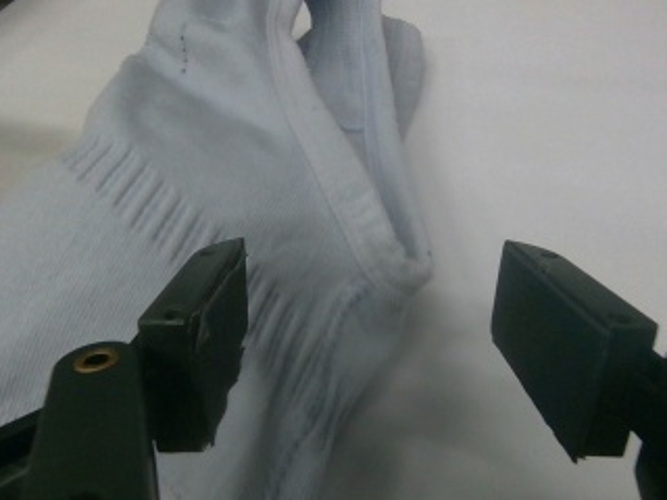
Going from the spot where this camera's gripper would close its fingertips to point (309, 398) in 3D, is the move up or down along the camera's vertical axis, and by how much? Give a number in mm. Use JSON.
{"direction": "down", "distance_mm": 37}

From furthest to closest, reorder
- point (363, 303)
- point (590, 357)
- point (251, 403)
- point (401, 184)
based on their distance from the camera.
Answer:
point (401, 184) → point (363, 303) → point (251, 403) → point (590, 357)

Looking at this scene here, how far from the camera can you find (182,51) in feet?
0.586

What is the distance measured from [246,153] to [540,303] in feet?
0.377

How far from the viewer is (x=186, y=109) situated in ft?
0.558

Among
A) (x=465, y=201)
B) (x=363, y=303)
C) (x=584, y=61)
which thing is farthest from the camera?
(x=584, y=61)

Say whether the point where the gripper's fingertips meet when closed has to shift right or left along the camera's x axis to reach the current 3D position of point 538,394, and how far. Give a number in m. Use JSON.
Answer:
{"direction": "right", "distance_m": 0.031}

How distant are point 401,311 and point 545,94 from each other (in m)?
0.154

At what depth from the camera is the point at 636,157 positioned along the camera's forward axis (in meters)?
0.206

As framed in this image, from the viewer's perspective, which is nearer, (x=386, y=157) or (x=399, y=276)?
(x=399, y=276)

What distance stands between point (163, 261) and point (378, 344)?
0.252ft

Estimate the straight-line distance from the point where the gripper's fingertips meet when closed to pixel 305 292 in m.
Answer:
0.034

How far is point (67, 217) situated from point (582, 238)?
0.187 meters

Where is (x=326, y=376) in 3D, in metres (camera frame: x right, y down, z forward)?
(-0.002, 0.038, 0.138)

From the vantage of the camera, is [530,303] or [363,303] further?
[363,303]

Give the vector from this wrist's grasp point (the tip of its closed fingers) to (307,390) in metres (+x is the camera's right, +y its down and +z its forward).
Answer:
(-0.015, 0.035, 0.020)

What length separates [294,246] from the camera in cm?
14.7

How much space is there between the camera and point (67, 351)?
10.4 centimetres

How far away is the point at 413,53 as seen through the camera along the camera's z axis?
0.254 meters

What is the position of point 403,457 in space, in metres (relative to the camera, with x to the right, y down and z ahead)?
(0.023, 0.067, 0.147)

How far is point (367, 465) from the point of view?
0.147m

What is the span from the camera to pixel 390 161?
0.187 m

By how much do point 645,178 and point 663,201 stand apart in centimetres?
1.4

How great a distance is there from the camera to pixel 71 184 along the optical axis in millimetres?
135

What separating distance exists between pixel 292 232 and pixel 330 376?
0.047 m

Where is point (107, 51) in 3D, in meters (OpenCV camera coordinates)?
(-0.161, -0.141, 0.317)

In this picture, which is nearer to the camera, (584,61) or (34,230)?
(34,230)
